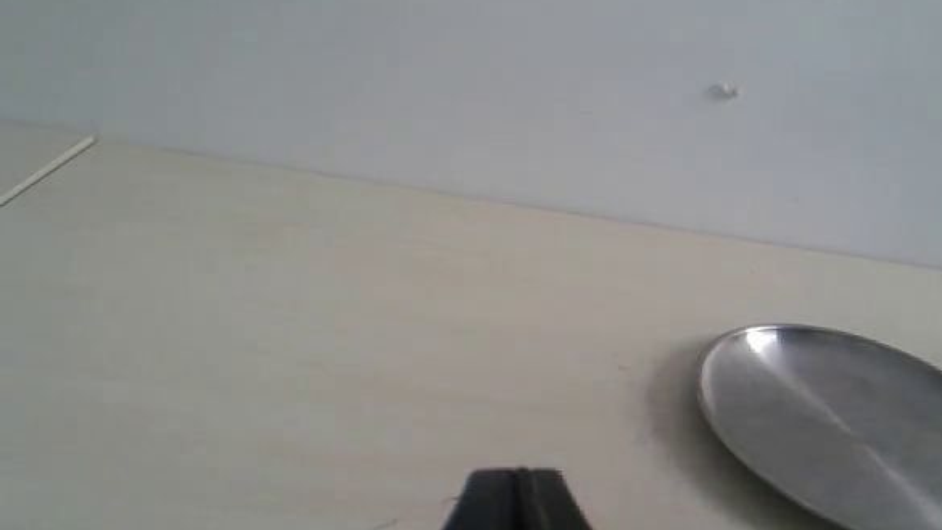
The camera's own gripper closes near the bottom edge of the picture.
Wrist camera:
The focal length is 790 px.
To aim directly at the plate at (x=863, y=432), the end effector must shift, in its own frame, down.
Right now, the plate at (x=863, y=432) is 17 inches from the gripper tips.
